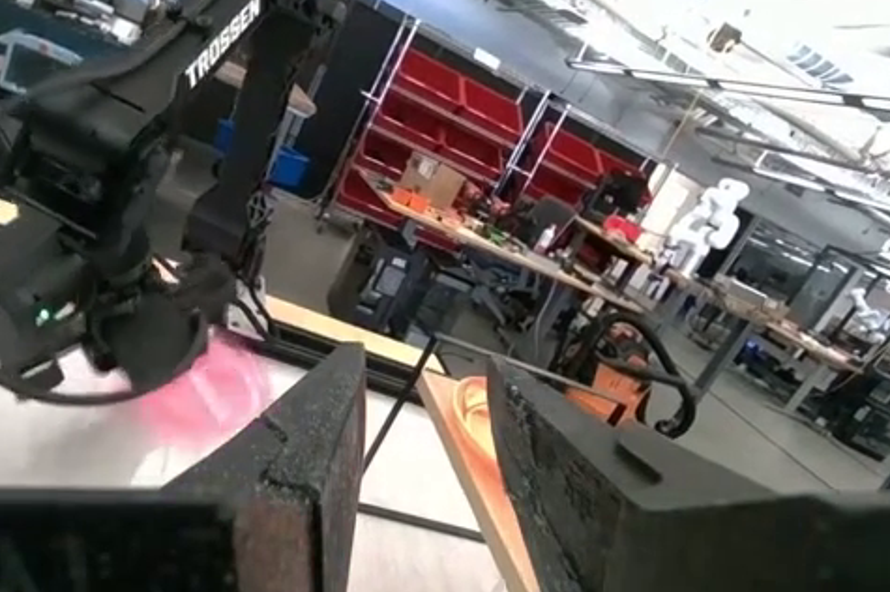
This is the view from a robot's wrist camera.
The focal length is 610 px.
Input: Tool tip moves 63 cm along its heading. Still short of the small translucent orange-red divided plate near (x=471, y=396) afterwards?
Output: nope
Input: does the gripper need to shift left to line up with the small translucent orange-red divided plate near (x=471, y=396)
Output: nope
